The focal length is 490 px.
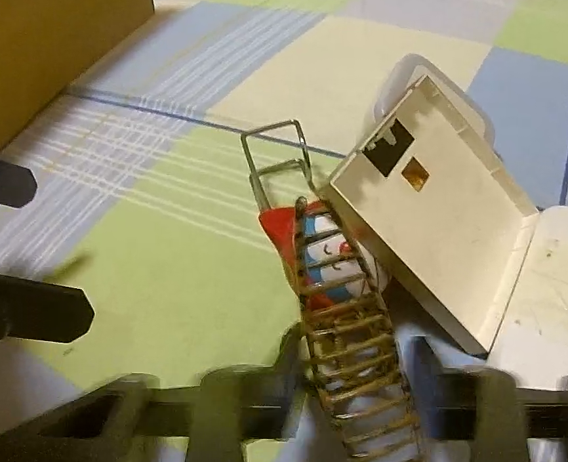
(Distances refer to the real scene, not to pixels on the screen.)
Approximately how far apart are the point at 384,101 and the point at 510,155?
9.7 centimetres

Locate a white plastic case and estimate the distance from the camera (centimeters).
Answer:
(443, 223), 19.1 centimeters

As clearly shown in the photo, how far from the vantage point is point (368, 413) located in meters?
0.120

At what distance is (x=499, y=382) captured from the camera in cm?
8.5

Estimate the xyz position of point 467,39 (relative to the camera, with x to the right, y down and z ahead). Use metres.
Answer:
(0.143, -0.155, 0.352)

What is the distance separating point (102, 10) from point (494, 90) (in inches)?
13.08

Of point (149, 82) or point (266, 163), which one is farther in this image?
point (149, 82)

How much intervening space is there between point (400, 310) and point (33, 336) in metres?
0.140

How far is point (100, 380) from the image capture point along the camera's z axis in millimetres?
191

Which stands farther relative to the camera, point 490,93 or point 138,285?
point 490,93

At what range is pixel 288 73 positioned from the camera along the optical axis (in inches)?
13.30

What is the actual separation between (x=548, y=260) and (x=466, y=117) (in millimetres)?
74

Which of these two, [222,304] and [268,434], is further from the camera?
[222,304]

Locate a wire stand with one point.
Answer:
(278,164)

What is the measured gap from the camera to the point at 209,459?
66mm

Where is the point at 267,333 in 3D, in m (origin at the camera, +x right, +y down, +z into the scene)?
(-0.007, 0.042, 0.199)

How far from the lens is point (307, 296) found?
0.423ft

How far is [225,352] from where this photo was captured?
19.5 cm

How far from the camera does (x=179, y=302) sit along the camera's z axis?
0.215 meters
